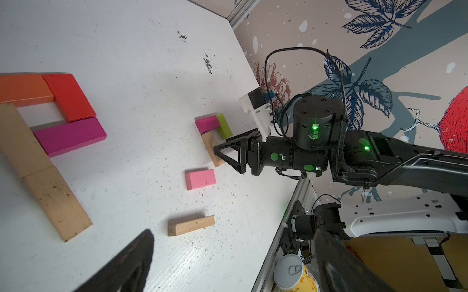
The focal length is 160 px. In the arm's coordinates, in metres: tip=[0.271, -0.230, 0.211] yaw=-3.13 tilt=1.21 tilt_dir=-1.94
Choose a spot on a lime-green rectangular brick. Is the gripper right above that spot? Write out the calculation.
Lime-green rectangular brick: pixel (225, 131)
Where the gripper would land: (125, 247)
Gap right in the picture ≈ 0.146 m
Gap up in the picture ≈ 0.241 m
Picture right, in the arm's axes = (cos(yaw), sin(yaw)) = (cos(-3.13), sin(-3.13)) = (-1.000, -0.012)
Picture up, in the arm's axes = (-sin(yaw), cos(yaw)) = (0.012, -1.000)
Move = gap right · picture right + gap up · picture up = 0.146 · (-1.000, -0.012) + 0.241 · (0.012, -1.000) = (-0.143, -0.243) m
New position = tip + move = (0.271, -0.230) + (-0.143, -0.243) = (0.128, -0.473) m
Distance to move = √((-0.143)² + (-0.243)²) = 0.282 m
Lined up (within 0.02 m)? 0.282 ≥ 0.02, so no
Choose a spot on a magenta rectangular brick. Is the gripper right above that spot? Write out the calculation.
Magenta rectangular brick: pixel (64, 138)
Where the gripper would land: (125, 247)
Gap right in the picture ≈ -0.105 m
Gap up in the picture ≈ 0.101 m
Picture right, in the arm's axes = (cos(yaw), sin(yaw)) = (cos(-3.13), sin(-3.13)) = (-1.000, -0.012)
Picture up, in the arm's axes = (-sin(yaw), cos(yaw)) = (0.012, -1.000)
Move = gap right · picture right + gap up · picture up = -0.105 · (-1.000, -0.012) + 0.101 · (0.012, -1.000) = (0.106, -0.100) m
New position = tip + move = (0.271, -0.230) + (0.106, -0.100) = (0.377, -0.330) m
Distance to move = √(0.106² + (-0.100)²) = 0.146 m
Lined up (within 0.02 m)? 0.146 ≥ 0.02, so no
